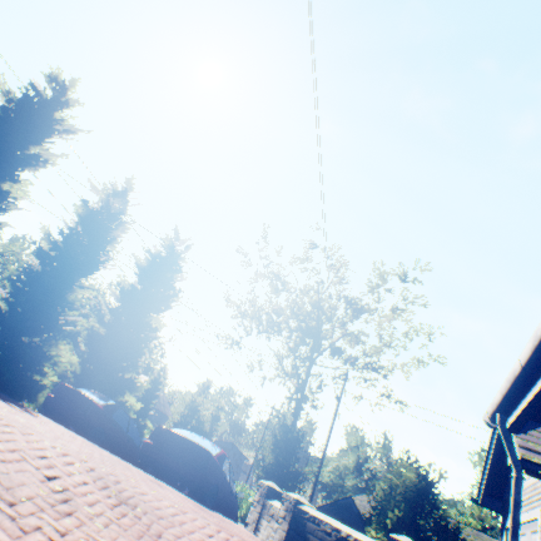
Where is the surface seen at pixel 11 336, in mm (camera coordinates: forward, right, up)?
(14921, -10116, -2511)

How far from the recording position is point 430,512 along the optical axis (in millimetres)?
18753

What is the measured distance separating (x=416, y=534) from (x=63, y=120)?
20.7m

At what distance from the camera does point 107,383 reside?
18354mm

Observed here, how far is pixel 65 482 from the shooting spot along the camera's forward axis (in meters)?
4.18

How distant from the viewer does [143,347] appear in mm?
19923

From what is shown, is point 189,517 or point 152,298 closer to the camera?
point 189,517

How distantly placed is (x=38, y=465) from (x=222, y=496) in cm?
753

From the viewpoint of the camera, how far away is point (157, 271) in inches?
871

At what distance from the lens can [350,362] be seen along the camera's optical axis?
35.7 m

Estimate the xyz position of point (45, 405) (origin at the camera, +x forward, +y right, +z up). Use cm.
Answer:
(1176, -673, -393)

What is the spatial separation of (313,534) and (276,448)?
23.4 meters

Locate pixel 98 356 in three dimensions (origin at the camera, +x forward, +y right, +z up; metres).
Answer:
(19.92, -8.76, -4.21)

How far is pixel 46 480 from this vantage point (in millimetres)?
3913

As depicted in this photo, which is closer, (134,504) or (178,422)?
(134,504)

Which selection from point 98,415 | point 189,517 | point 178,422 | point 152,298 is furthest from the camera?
point 178,422

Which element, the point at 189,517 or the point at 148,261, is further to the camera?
the point at 148,261

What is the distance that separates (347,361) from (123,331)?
20870 mm

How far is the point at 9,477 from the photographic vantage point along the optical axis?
134 inches

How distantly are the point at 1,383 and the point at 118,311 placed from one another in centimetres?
664

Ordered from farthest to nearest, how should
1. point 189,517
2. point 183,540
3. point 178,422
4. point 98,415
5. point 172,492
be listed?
point 178,422 → point 98,415 → point 172,492 → point 189,517 → point 183,540

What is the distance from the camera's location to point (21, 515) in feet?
9.56

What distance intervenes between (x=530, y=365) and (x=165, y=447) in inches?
313
